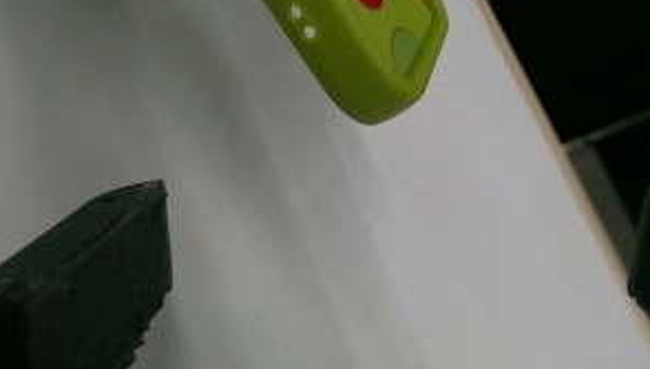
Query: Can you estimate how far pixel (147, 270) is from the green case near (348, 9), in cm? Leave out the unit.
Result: 6
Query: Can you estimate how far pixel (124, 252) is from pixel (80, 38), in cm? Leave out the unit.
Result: 10
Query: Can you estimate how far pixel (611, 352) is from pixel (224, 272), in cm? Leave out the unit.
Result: 27
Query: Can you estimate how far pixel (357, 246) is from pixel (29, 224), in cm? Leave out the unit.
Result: 11
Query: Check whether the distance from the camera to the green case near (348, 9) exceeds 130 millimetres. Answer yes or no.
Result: no
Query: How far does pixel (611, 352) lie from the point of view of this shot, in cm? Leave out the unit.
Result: 30
